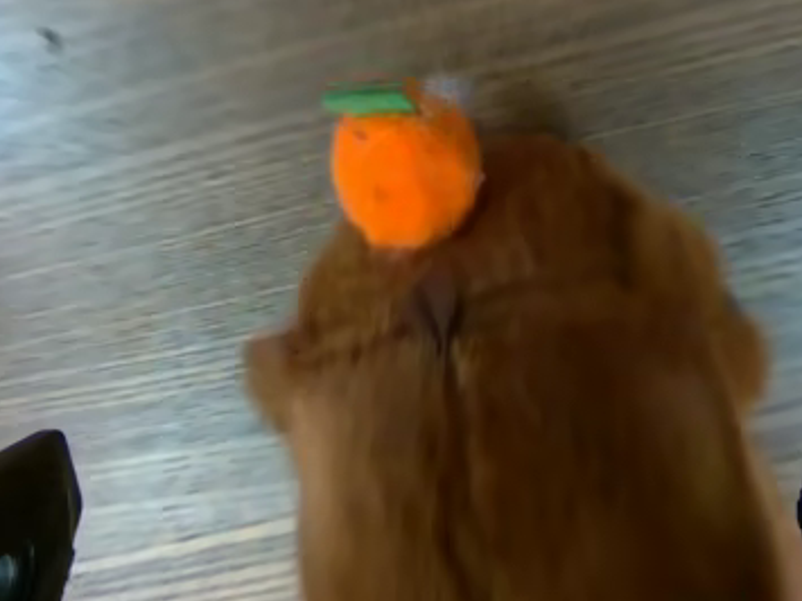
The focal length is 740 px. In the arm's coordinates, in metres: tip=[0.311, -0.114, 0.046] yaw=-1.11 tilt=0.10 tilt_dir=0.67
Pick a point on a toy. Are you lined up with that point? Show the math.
Toy: pixel (520, 407)
Spot straight below the gripper: (443, 470)
Gap right in the picture ≈ 0.009 m
Gap up in the picture ≈ 0.012 m
Picture right, in the arm's axes = (cos(yaw), sin(yaw)) = (cos(-1.11), sin(-1.11)) = (0.445, -0.896)
Picture up, in the arm's axes = (-sin(yaw), cos(yaw)) = (0.896, 0.445)
Move = gap right · picture right + gap up · picture up = 0.009 · (0.445, -0.896) + 0.012 · (0.896, 0.445) = (0.015, -0.003) m
New position = tip + move = (0.311, -0.114) + (0.015, -0.003) = (0.326, -0.117) m
Distance to move = √(0.015² + (-0.003)²) = 0.015 m
Lined up (within 0.02 m)? 0.015 < 0.02, so yes
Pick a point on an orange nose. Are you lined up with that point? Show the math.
Orange nose: pixel (403, 177)
Spot straight below the gripper: (443, 470)
Gap right in the picture ≈ -0.006 m
Gap up in the picture ≈ 0.035 m
Picture right, in the arm's axes = (cos(yaw), sin(yaw)) = (cos(-1.11), sin(-1.11)) = (0.445, -0.896)
Picture up, in the arm's axes = (-sin(yaw), cos(yaw)) = (0.896, 0.445)
Move = gap right · picture right + gap up · picture up = -0.006 · (0.445, -0.896) + 0.035 · (0.896, 0.445) = (0.029, 0.021) m
New position = tip + move = (0.311, -0.114) + (0.029, 0.021) = (0.340, -0.093) m
Distance to move = √(0.029² + 0.021²) = 0.036 m
Lined up (within 0.02 m)? 0.036 ≥ 0.02, so no
